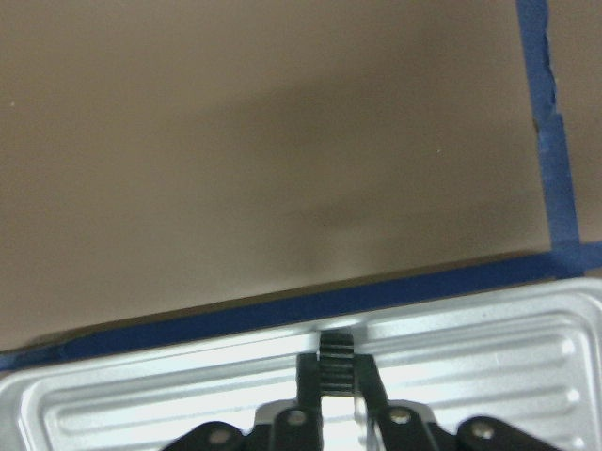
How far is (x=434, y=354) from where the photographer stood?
165 millimetres

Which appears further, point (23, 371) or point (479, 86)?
point (23, 371)

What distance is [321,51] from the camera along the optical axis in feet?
0.513

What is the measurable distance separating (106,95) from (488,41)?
0.460 feet

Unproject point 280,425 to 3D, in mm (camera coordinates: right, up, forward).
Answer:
(-6, -51, 111)

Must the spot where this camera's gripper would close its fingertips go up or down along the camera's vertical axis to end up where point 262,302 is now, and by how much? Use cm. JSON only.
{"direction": "up", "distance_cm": 2.8}

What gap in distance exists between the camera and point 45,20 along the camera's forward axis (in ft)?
0.540

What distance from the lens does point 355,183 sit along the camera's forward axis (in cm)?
16.2

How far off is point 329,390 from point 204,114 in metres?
0.109

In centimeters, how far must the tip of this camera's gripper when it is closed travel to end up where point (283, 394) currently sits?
2.5

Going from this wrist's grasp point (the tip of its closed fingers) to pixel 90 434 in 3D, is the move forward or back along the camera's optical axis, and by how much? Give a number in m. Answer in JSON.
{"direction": "forward", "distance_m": 0.023}

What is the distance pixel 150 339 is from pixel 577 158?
0.572ft

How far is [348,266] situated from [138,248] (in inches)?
3.26

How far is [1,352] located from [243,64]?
158mm

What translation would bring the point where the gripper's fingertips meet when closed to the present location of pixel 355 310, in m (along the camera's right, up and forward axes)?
(0.008, 0.025, 0.008)

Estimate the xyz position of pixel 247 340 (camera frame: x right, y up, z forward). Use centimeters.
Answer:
(-2.1, -4.3, 16.4)

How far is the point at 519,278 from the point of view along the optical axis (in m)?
0.160

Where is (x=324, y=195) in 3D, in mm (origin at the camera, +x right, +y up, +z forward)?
(8, 11, 163)

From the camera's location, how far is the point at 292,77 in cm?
15.9

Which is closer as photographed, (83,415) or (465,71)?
(465,71)

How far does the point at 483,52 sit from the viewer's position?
151 mm

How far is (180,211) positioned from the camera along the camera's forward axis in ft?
0.557

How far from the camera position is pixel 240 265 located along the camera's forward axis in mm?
170

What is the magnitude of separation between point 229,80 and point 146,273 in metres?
0.082
